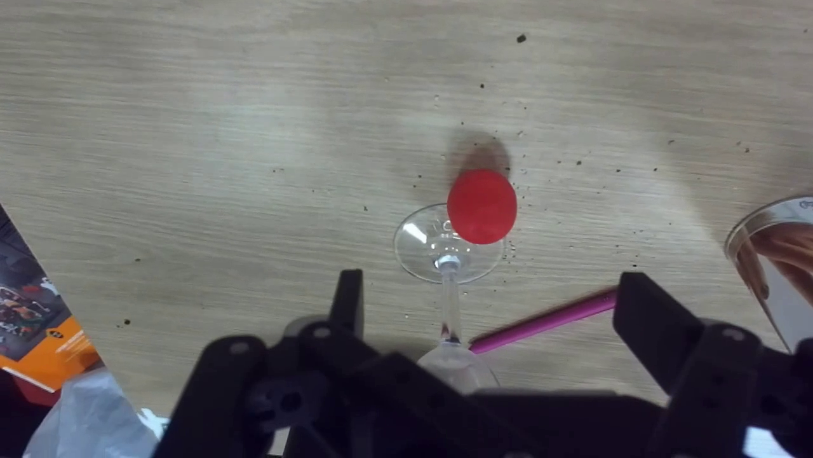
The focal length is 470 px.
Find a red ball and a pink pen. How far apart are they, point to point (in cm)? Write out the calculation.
Red ball: pixel (481, 204), depth ≈ 26.2 cm
Pink pen: pixel (599, 303), depth ≈ 35.3 cm
Gap across the image ≈ 12.5 cm
Depth gap = 35.3 - 26.2 = 9.1 cm
Total distance = √(gap across the image² + depth gap²) = √(12.5² + 9.1²) = 15.5 cm
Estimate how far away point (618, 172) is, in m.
0.283
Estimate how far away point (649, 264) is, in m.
0.334
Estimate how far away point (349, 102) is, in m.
0.262
